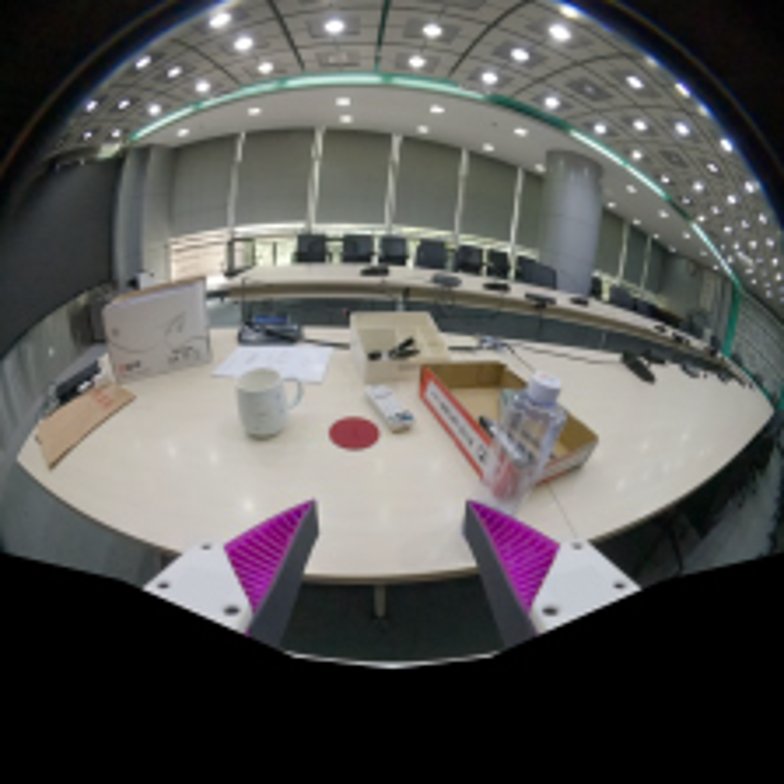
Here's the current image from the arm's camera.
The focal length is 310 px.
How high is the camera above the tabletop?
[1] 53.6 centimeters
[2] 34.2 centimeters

[2]

